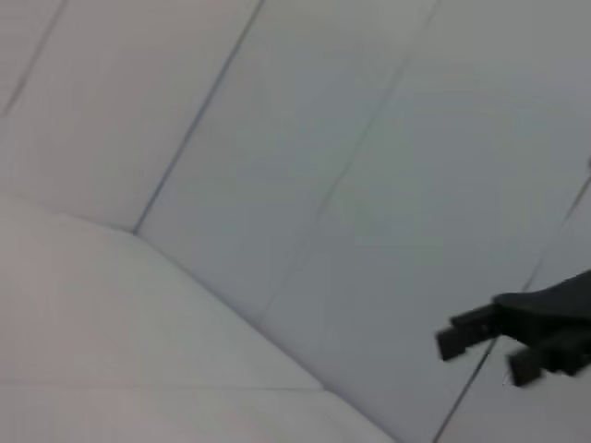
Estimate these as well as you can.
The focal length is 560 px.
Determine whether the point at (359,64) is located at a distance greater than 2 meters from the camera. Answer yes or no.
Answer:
No
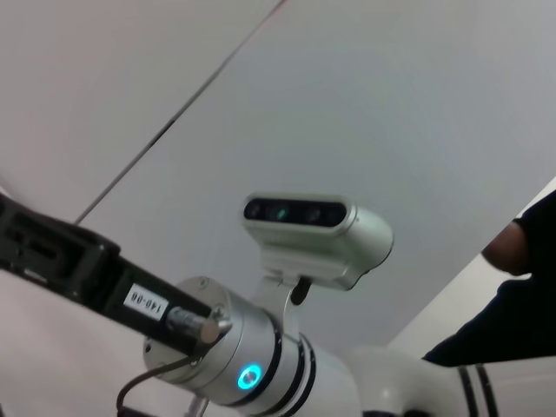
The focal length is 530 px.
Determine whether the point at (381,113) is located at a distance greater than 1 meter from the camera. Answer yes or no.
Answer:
No
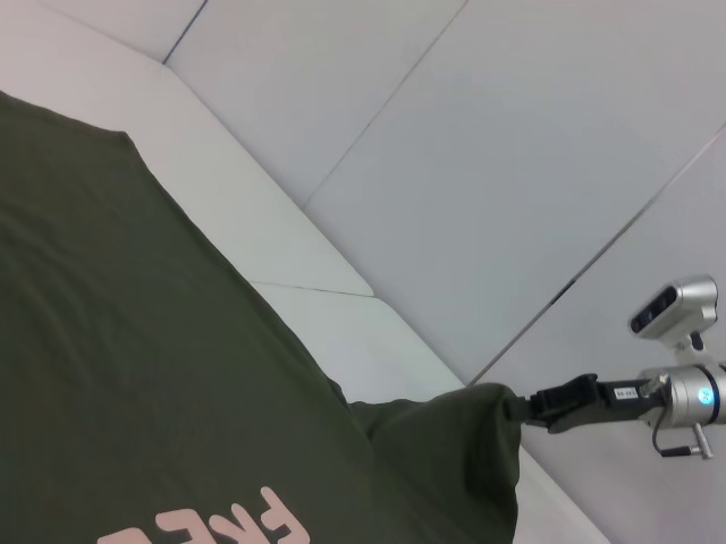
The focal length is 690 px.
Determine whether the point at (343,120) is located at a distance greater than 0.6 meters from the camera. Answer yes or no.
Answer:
Yes
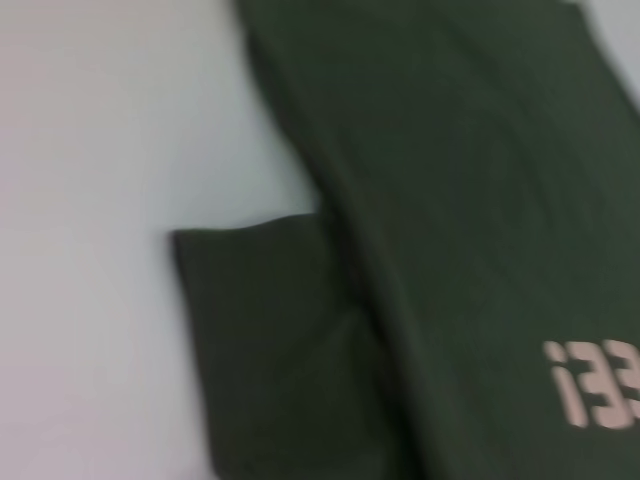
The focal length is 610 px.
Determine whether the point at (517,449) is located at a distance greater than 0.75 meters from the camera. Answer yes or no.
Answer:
No
